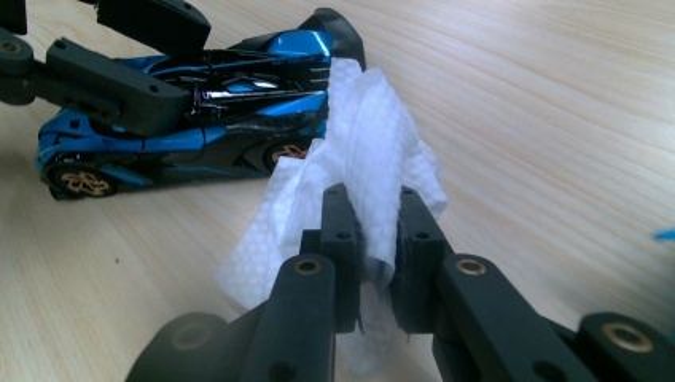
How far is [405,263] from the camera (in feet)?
0.217

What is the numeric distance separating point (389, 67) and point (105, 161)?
0.444 ft

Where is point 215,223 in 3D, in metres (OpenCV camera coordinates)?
(-0.049, 0.013, 0.138)

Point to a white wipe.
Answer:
(357, 183)

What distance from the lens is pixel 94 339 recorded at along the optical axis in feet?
0.390

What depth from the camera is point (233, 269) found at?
0.334 ft

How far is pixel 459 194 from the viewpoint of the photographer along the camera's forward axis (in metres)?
0.132

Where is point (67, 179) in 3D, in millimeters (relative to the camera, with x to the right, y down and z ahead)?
(-112, -5, 142)

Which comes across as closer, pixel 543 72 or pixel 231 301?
pixel 231 301

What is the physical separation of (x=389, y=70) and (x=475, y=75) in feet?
0.136

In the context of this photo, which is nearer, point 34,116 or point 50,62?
point 50,62

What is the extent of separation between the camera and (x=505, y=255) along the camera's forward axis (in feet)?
0.384

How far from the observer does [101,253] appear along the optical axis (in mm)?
138

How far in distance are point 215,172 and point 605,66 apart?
18.3 cm

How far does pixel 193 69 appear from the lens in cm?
13.7

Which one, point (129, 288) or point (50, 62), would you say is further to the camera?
point (129, 288)

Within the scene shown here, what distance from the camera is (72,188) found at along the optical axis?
0.483ft

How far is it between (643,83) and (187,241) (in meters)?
0.205
